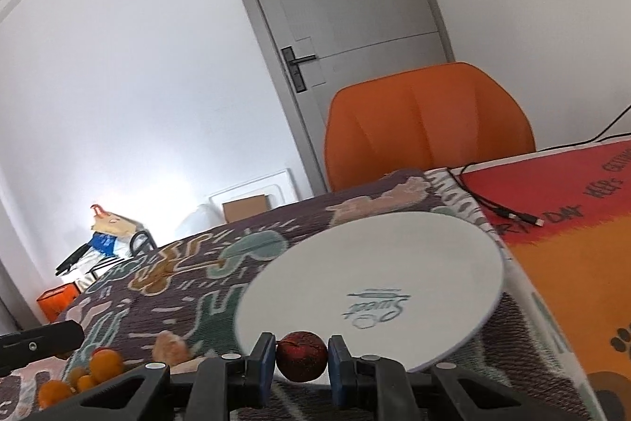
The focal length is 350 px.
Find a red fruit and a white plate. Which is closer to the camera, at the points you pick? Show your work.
Red fruit: at (300, 351), depth ≈ 12.0 cm
White plate: at (407, 285), depth ≈ 27.9 cm
Depths: 12.0 < 27.9
Closer to the camera: red fruit
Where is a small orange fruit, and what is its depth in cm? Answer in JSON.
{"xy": [107, 366], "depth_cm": 28.9}
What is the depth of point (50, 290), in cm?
218.8
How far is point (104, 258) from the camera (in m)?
1.820
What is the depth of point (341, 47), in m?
1.416
